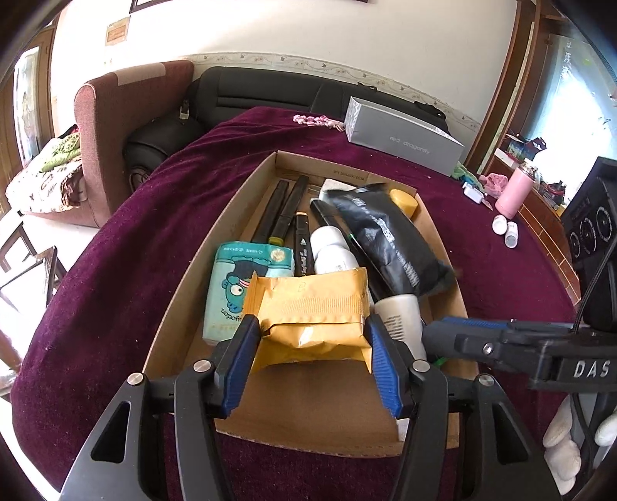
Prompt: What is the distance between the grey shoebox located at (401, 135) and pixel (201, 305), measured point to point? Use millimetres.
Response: 515 millimetres

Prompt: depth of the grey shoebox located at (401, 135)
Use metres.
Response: 0.448 metres

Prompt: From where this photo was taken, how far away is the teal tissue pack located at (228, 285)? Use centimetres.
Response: 14.3 centimetres

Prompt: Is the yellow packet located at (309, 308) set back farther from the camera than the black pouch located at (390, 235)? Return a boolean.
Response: false

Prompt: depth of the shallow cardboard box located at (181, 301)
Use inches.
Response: 4.9 inches

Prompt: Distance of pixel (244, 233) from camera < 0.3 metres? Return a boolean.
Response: true

